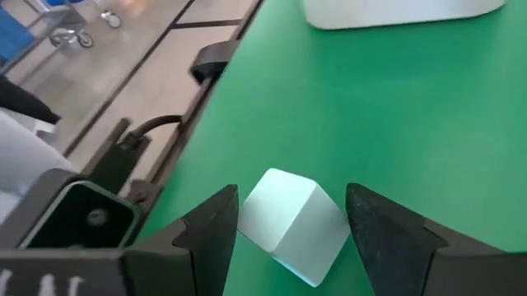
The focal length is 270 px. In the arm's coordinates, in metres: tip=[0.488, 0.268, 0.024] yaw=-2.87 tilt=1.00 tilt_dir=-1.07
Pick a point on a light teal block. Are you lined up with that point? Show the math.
Light teal block: pixel (290, 224)
Spot straight below the gripper: (290, 194)
Gap right in the image ≈ 0.003 m
Gap up in the image ≈ -0.016 m
Image right, in the arm's axes = (cos(yaw), sin(yaw)) = (cos(-2.87), sin(-2.87)) = (-0.963, -0.268)
Image up, in the arm's axes = (-sin(yaw), cos(yaw)) = (0.268, -0.963)
Move = gap right × image right + gap up × image up = 0.003 × (-0.963, -0.268) + (-0.016) × (0.268, -0.963) = (-0.007, 0.015) m
Target = tip + move = (0.488, 0.268) + (-0.007, 0.015) = (0.481, 0.283) m
Length of the move = √((-0.007)² + 0.015²) = 0.017 m
Lined up (within 0.02 m)? 0.017 < 0.02, so yes
